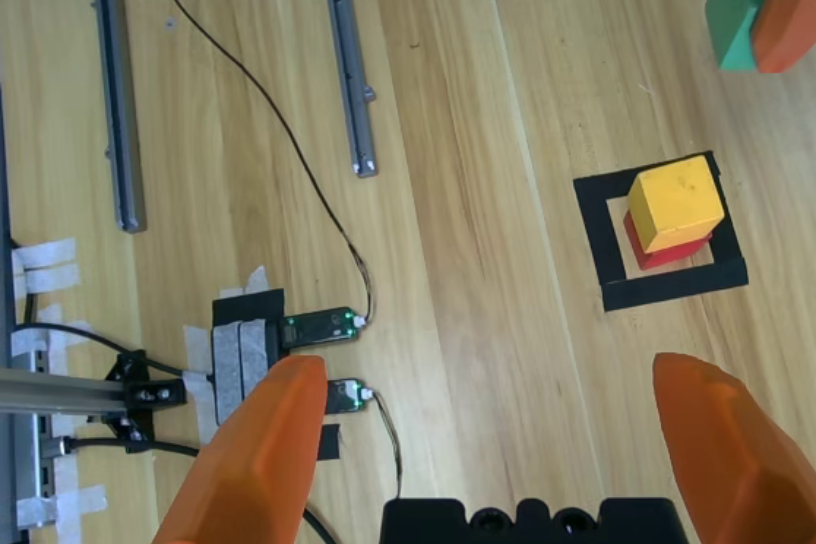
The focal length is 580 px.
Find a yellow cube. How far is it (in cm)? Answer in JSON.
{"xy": [677, 209], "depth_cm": 33.1}
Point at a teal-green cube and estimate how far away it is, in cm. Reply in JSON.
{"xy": [736, 0], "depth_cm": 24.5}
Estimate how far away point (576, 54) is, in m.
0.436
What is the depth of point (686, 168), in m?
0.335
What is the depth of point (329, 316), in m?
0.410
